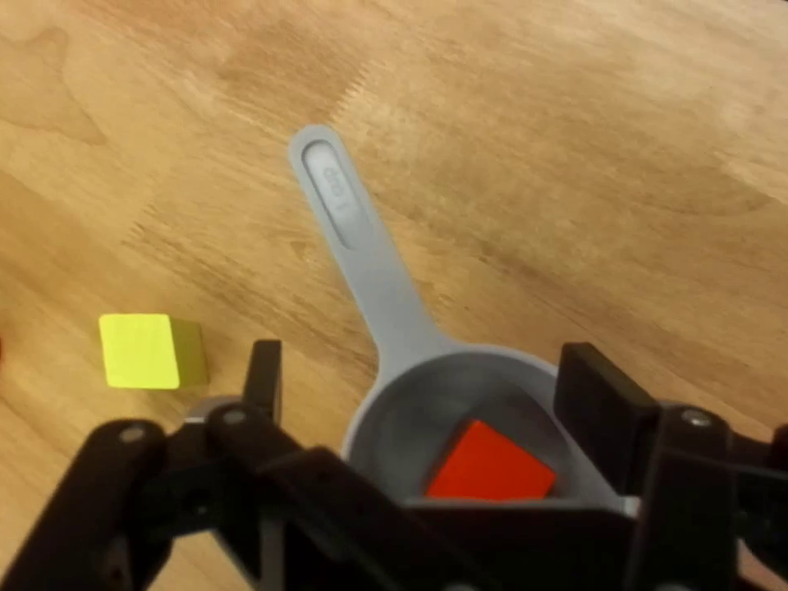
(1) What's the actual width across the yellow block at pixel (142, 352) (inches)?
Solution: 1 in
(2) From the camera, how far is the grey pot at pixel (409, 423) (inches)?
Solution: 9 in
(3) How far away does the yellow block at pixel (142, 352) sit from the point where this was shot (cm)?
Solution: 23 cm
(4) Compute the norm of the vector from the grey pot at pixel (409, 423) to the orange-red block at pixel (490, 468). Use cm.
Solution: 4 cm
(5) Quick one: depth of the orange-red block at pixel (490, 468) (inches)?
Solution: 8 in
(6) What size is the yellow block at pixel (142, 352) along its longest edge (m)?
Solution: 0.04 m
